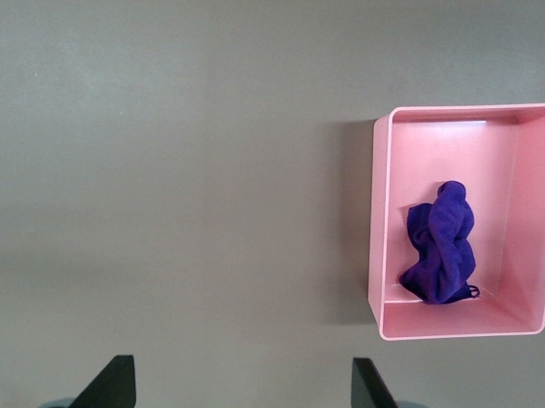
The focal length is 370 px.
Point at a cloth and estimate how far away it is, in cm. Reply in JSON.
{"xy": [442, 244], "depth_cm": 53.6}
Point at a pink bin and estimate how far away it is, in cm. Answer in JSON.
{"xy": [377, 220], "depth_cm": 54.2}
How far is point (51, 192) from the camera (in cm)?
57.4
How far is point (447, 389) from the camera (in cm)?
67.2
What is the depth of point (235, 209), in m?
0.584
